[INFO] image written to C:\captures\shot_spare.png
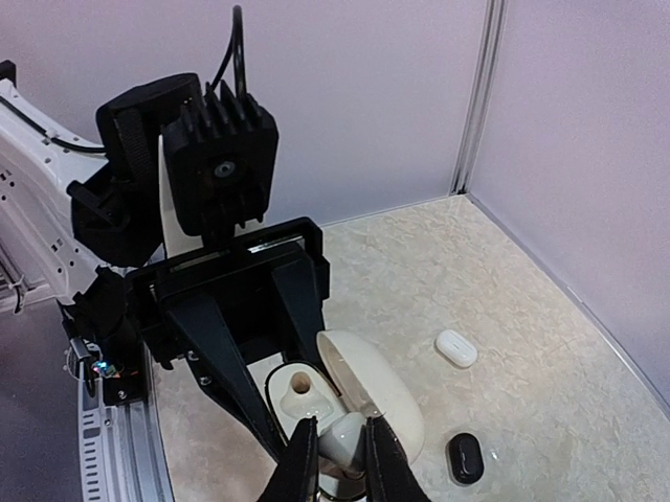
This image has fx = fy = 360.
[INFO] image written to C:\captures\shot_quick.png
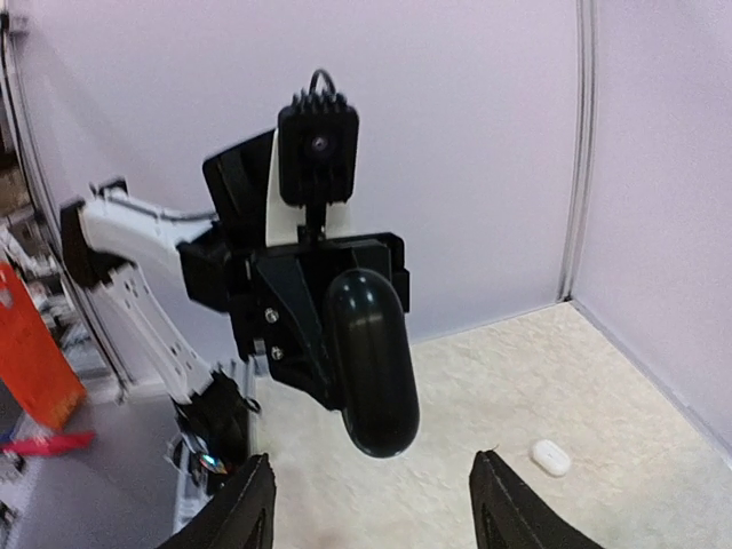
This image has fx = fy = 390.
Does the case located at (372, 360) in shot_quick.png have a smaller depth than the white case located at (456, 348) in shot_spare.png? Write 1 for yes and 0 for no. 1
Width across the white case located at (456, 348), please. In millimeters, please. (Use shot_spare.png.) 39mm
